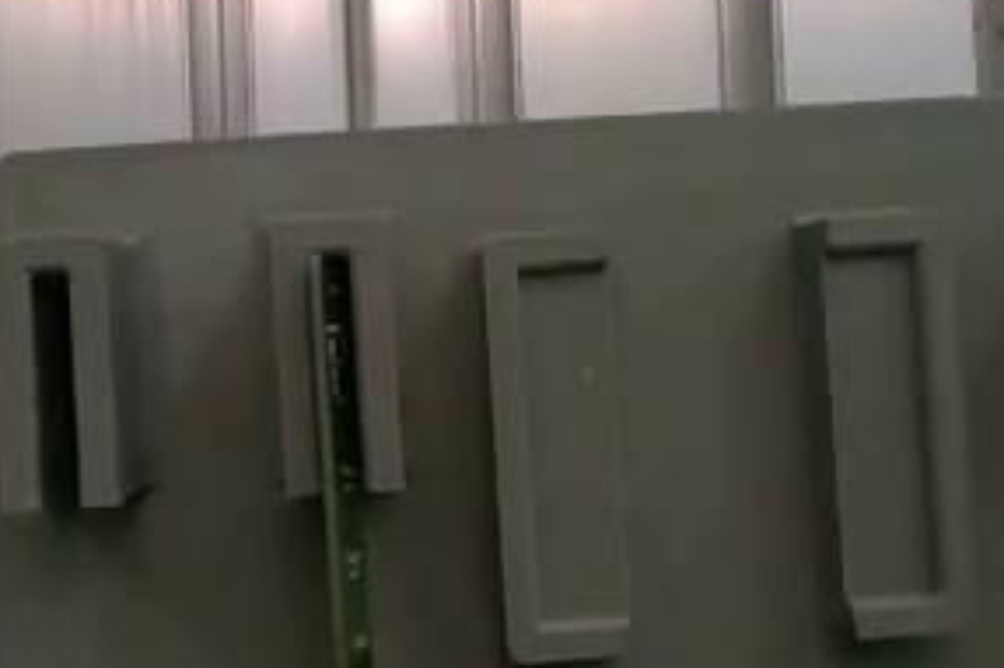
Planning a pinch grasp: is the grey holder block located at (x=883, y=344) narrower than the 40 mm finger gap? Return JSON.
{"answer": true}
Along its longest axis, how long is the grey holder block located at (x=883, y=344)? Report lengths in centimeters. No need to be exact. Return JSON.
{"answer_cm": 6}
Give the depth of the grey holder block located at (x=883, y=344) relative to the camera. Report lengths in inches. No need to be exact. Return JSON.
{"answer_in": 8}
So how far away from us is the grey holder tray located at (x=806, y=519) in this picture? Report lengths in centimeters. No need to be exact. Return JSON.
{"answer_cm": 20}
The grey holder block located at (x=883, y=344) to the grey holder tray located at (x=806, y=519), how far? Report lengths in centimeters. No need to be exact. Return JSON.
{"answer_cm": 3}
